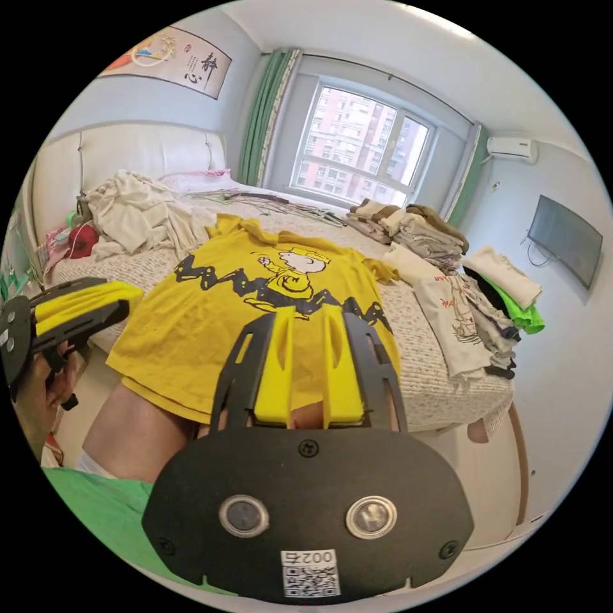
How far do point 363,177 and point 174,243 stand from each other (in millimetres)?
3096

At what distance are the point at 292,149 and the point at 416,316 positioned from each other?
2.933 m

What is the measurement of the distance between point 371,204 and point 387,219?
7.66 inches

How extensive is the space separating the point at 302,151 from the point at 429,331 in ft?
9.987

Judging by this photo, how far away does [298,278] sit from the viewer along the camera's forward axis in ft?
1.580

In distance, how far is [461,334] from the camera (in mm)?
445

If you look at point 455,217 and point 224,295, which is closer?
point 224,295

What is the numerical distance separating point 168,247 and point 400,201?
348.0 centimetres

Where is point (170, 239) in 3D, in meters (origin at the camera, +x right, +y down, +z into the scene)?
(-0.435, -0.227, 0.438)

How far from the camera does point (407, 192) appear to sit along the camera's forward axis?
96.48 inches

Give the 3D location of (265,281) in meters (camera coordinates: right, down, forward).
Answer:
(-0.109, -0.075, 0.441)

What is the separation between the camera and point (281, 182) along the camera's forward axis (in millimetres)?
2367

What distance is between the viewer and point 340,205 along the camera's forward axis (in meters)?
2.526

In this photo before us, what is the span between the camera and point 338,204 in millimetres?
2529

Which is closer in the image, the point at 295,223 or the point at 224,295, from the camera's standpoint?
the point at 224,295

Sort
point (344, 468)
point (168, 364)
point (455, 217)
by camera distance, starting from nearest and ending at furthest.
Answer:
point (344, 468) → point (168, 364) → point (455, 217)

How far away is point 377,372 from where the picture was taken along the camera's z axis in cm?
7.3

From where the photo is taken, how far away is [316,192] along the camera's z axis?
2.486 meters

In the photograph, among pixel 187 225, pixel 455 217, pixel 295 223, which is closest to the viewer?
pixel 187 225

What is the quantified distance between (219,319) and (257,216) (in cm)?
81.4

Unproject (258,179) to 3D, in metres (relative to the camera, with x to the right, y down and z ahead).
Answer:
(-0.728, -1.908, 2.140)

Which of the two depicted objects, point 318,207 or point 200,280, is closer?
point 200,280

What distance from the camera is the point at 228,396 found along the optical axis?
64mm
